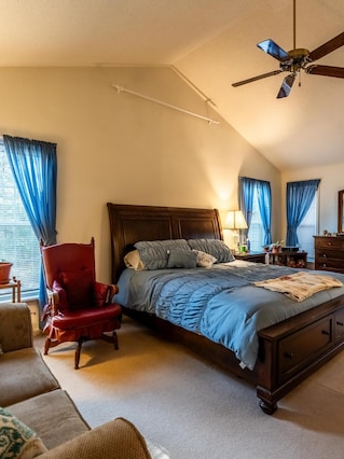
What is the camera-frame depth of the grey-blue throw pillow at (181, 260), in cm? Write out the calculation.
Opposite edges: (167, 258), (197, 259)
Physical size parallel to the image plane ≈ 39.2 cm
Size in pixels = √((197 - 167)² + (259 - 258)²) = 30 px
Focal length ≈ 290 px
Depth = focal length × physical size / size in pixels = 290 × 39.2 / 30 = 378.9 cm
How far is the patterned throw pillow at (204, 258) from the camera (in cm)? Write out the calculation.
Opposite edges: (192, 250), (216, 262)
Physical size parallel to the image plane ≈ 37.8 cm
Size in pixels = √((216 - 192)² + (262 - 250)²) = 27 px
Depth = focal length × physical size / size in pixels = 290 × 37.8 / 27 = 406.0 cm
